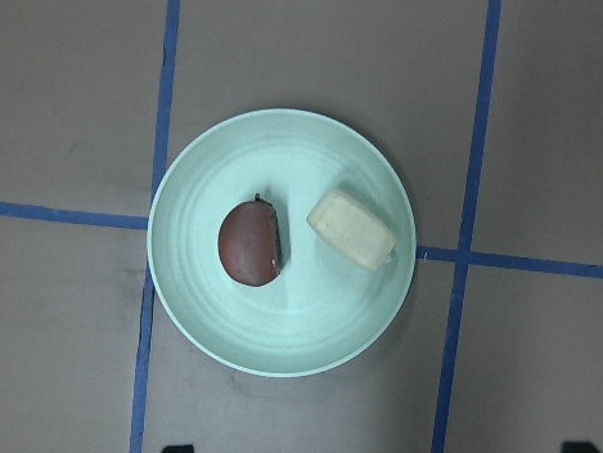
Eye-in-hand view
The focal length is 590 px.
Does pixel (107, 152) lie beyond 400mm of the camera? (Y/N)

Y.

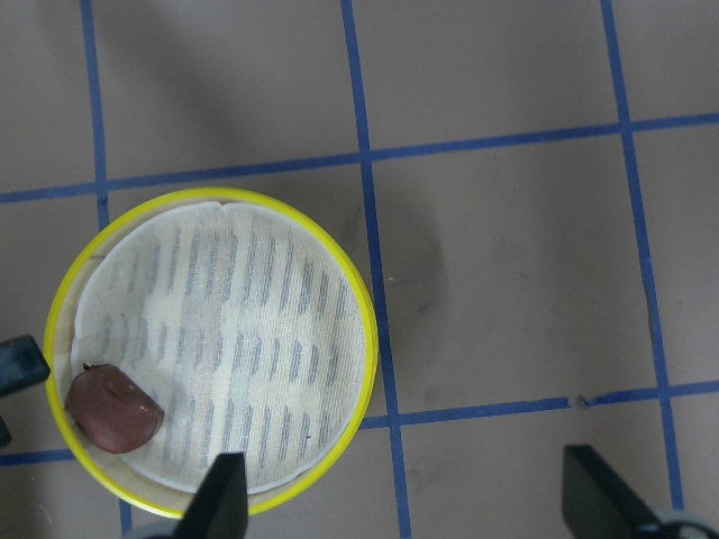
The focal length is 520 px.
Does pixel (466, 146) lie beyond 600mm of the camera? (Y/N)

N.

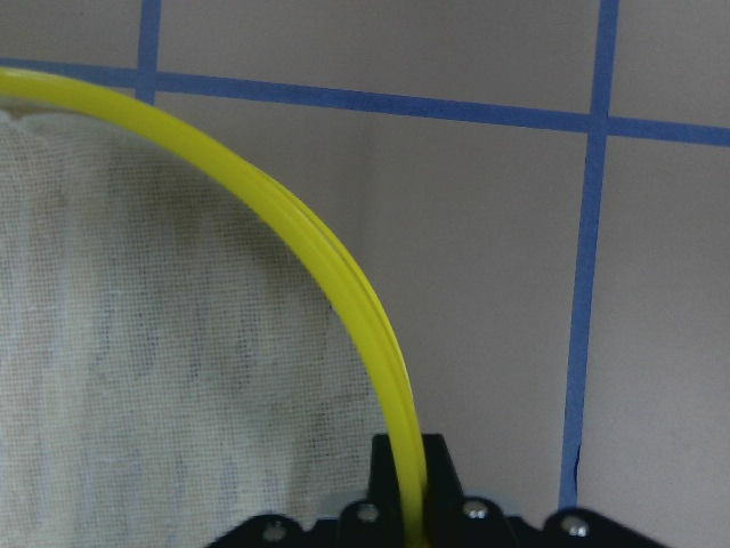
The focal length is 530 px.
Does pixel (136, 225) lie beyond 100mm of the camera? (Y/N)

Y.

